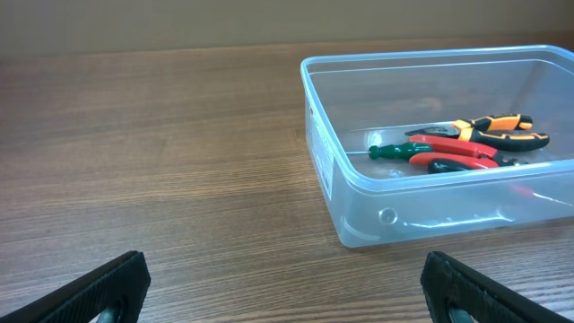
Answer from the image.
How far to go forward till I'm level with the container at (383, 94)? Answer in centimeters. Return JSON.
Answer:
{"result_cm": 27.7}
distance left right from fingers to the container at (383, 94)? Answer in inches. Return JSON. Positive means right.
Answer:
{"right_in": 4.5}
